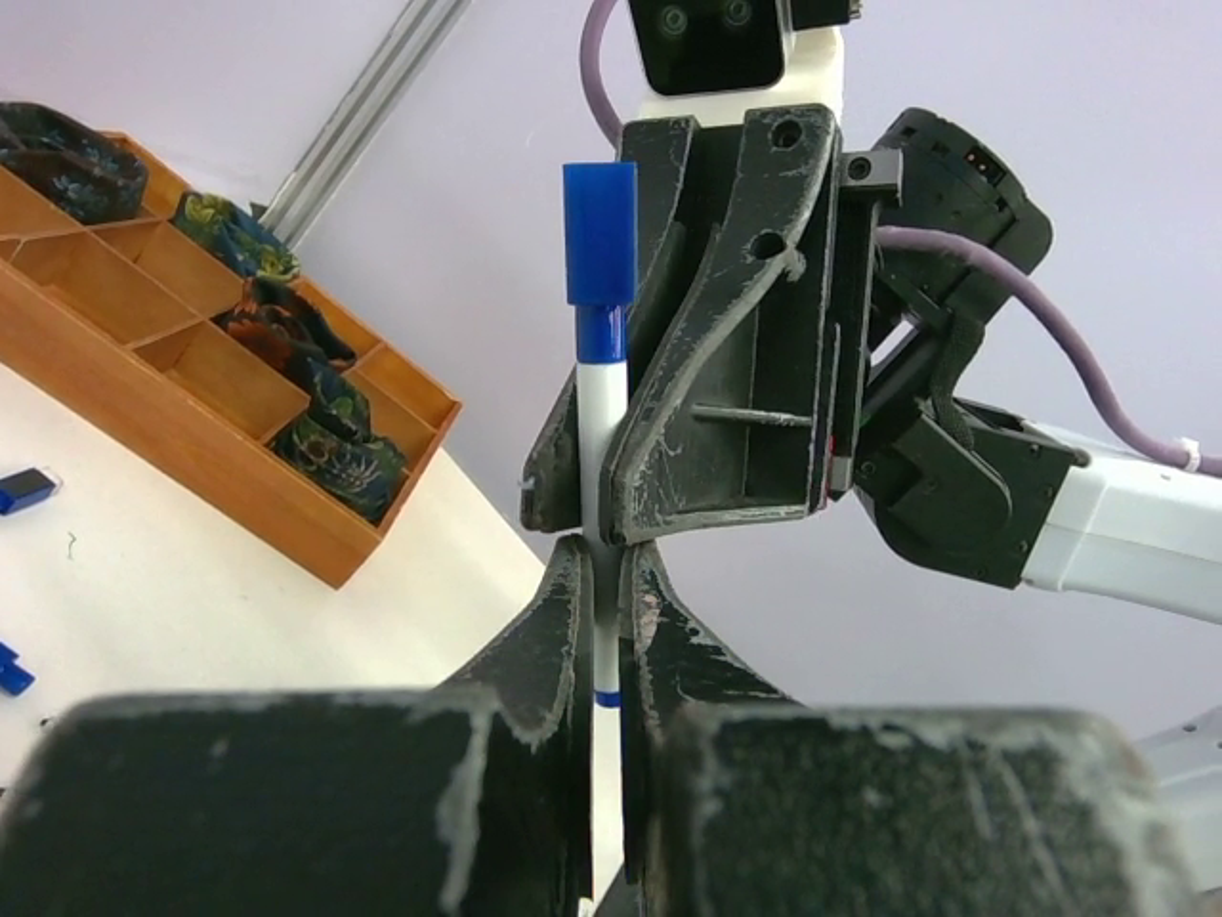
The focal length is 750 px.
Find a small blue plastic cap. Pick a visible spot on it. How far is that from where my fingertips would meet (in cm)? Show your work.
Where the fingertips would meet: pixel (610, 553), depth ≈ 14.9 cm
Small blue plastic cap: pixel (600, 190), depth ≈ 12.1 cm
Ahead = object depth - fingertip depth = 12.1 - 14.9 = -2.8 cm
Right of the fingertips ≈ -0.1 cm
Down from the fingertips ≈ -6.2 cm
Total distance = √(ahead² + right² + down²) = √((-2.8)² + (-0.1)² + (-6.2)²) = 6.8 cm
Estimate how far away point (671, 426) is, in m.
0.15
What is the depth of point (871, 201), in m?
0.19
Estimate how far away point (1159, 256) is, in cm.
57.8
